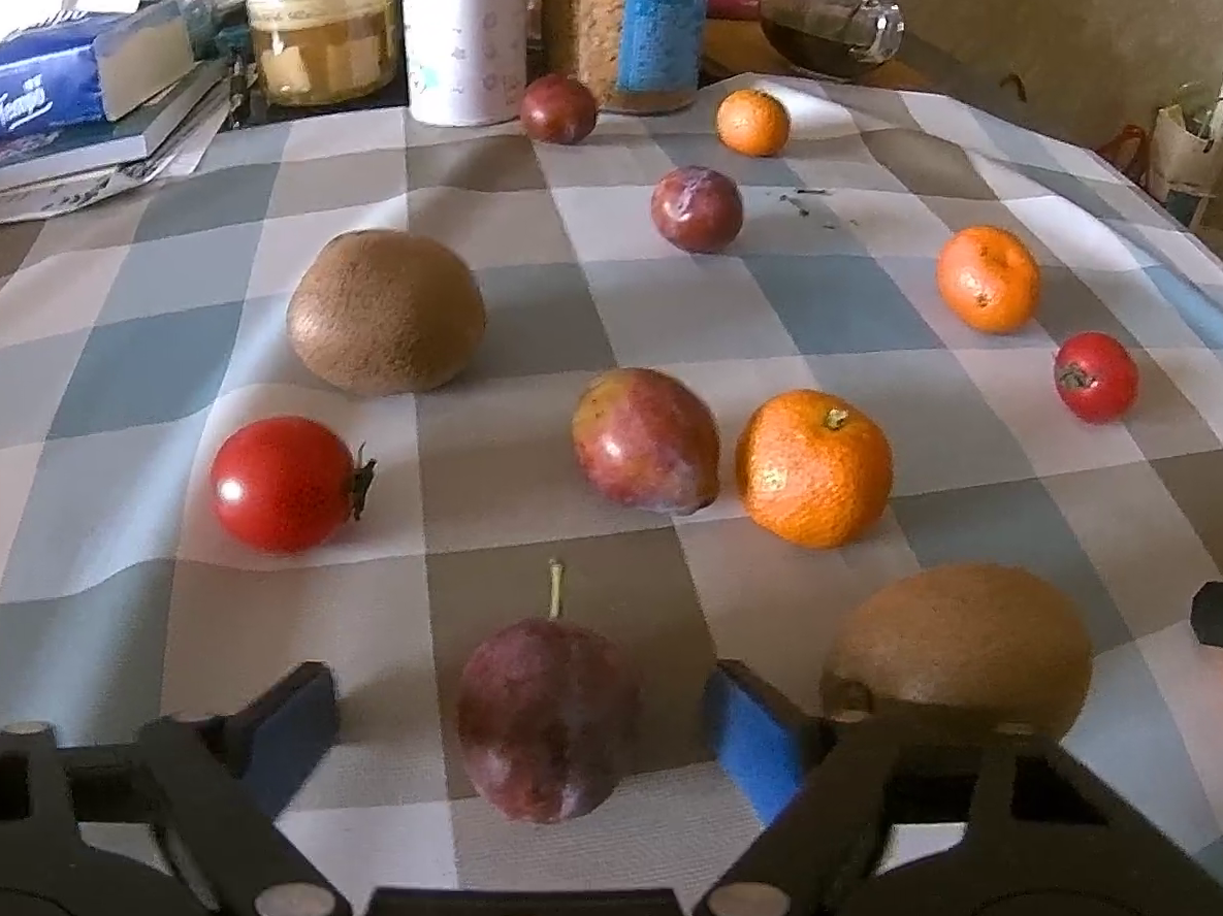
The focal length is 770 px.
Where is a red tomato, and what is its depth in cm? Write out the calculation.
Position in the image: (287, 483)
Edge pixels: (245, 543), (327, 428)
Apparent size = √((327 - 245)² + (543 - 428)²) = 141 px
Physical size ≈ 3.4 cm
Depth = focal length · physical size / apparent size = 770 · 3.4 / 141 = 18.6 cm
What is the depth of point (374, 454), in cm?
21.2
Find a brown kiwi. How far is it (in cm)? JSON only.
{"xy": [384, 311], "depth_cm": 19.8}
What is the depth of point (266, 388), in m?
0.23
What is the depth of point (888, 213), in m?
0.32
